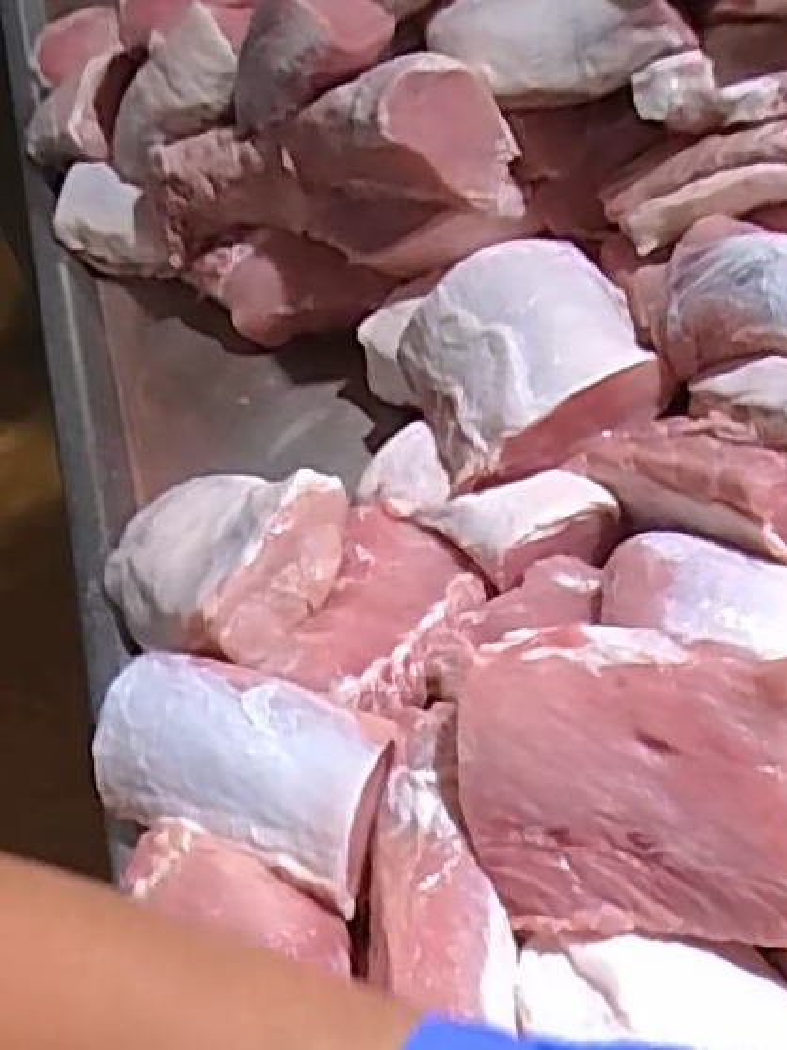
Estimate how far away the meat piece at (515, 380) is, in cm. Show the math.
Opposite edges: (418, 405), (626, 302)
Actual size ~ 14.7 cm
Size in pixels = sqrt((626 - 418)**2 + (405 - 302)**2) = 232 px
Focal length ~ 1110 px
Distance = focal length * actual size / size in pixels = 1110 * 14.7 / 232 = 70.3 cm
